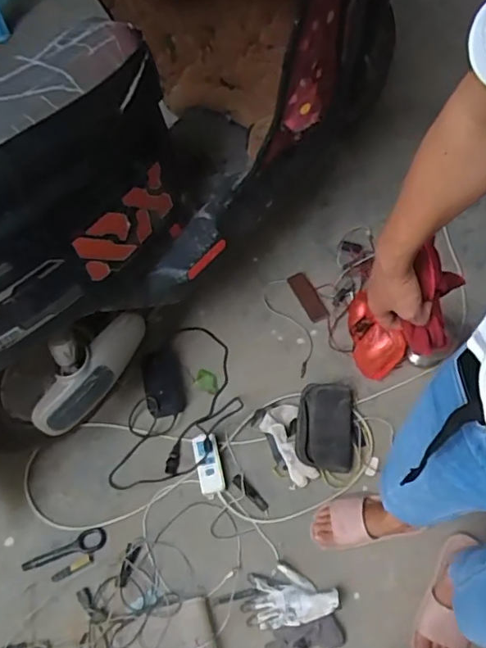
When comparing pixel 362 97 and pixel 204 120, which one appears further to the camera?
pixel 362 97

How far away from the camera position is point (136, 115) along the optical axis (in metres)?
1.017

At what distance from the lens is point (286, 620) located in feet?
3.706

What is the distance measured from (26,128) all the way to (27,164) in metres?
0.061

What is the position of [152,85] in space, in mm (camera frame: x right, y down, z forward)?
(-182, -479, 1093)

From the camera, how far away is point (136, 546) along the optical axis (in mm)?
1257

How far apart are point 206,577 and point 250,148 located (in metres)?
0.991

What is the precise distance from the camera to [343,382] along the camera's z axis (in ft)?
4.582

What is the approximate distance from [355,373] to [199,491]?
1.627 ft

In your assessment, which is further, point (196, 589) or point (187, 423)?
point (187, 423)

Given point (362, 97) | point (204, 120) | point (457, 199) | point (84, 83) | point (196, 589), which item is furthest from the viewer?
point (362, 97)

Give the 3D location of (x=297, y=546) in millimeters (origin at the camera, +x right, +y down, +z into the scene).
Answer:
(123, 510, 1238)

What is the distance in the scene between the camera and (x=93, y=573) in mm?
1244

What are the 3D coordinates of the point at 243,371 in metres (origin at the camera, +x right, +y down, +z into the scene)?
(0.001, 0.130, 1.473)

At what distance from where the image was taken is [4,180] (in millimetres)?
856

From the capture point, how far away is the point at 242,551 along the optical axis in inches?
48.43

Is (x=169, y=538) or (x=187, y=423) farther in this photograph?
(x=187, y=423)

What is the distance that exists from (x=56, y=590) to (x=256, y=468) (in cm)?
53.9

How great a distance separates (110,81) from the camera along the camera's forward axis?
0.980 m

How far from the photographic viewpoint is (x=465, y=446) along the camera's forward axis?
506mm

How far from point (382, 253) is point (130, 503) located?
39.57 inches

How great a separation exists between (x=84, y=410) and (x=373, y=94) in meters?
1.338

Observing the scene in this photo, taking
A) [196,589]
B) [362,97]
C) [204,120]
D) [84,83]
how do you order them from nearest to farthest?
[84,83] → [196,589] → [204,120] → [362,97]
